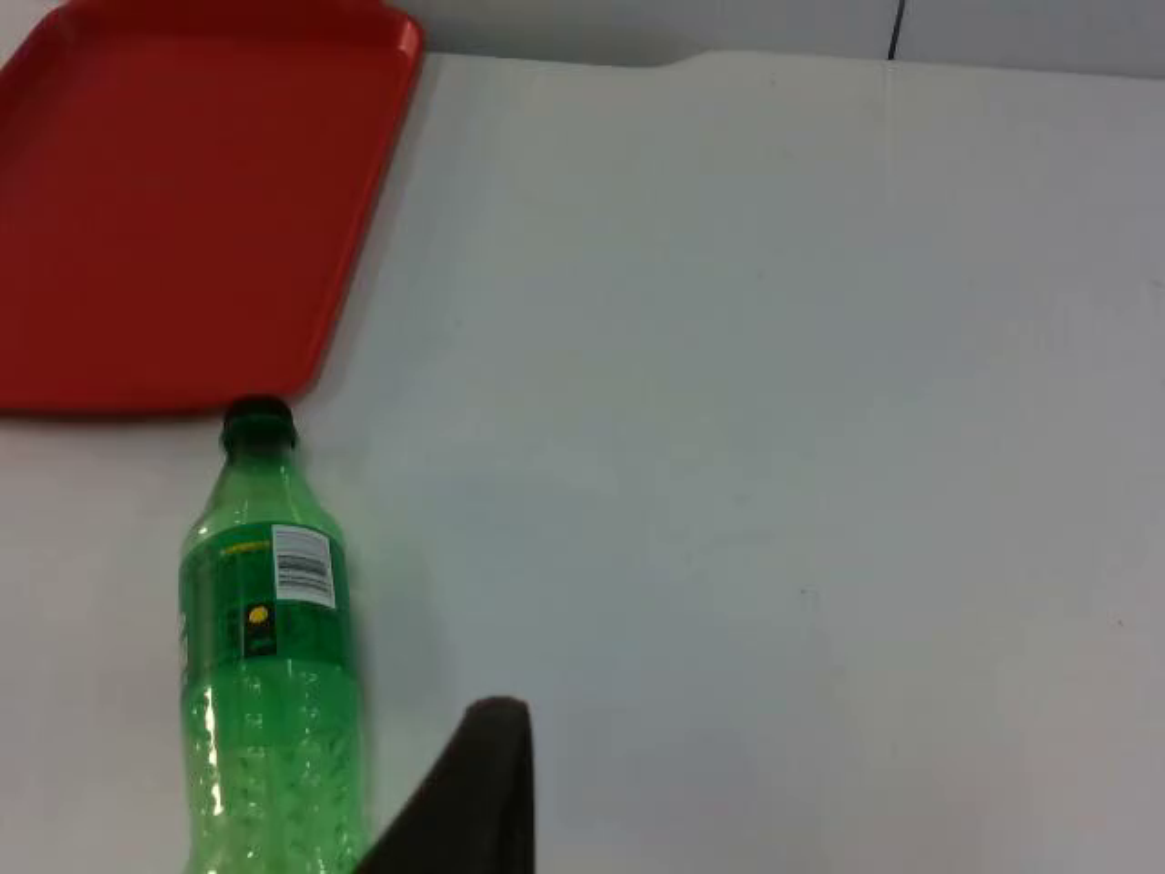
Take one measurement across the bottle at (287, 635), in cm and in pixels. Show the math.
Real span ~ 5.8 cm
Edges: (180, 638), (350, 634)
Span in the image = sqrt((350 - 180)**2 + (638 - 634)**2) = 170 px
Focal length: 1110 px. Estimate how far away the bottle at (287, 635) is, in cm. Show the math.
Depth = focal length * real span / span in the image = 1110 * 5.8 / 170 = 37.9 cm
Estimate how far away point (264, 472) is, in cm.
43.8
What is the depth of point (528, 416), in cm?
51.8
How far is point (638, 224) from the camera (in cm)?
60.5
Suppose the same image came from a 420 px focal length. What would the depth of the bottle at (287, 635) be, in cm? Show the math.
Depth = focal length * real span / span in the image = 420 * 5.8 / 170 = 14.3 cm
